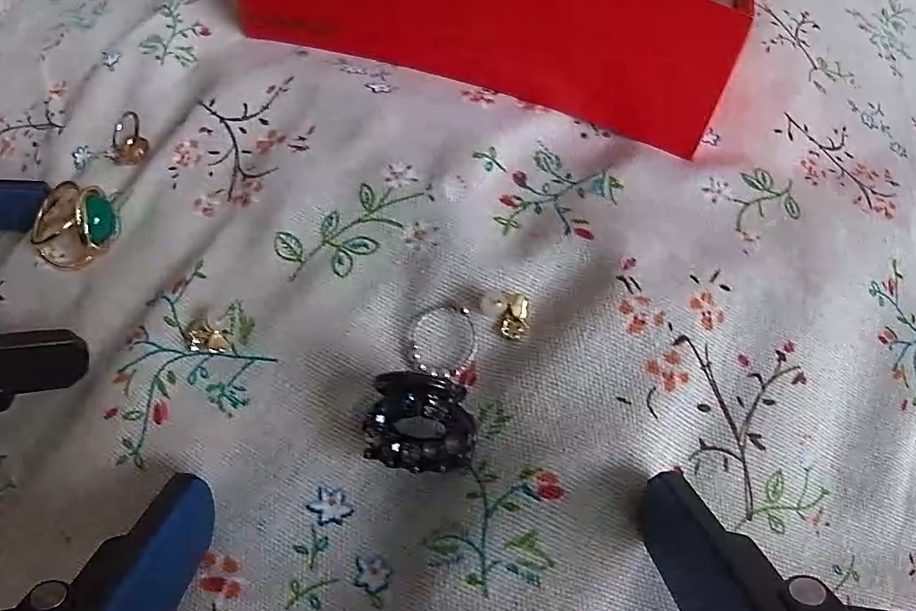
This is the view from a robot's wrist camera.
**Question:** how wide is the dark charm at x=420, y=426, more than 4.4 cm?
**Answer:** No.

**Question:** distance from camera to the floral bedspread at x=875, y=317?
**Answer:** 4.9 in.

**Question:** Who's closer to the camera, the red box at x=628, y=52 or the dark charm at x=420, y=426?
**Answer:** The dark charm.

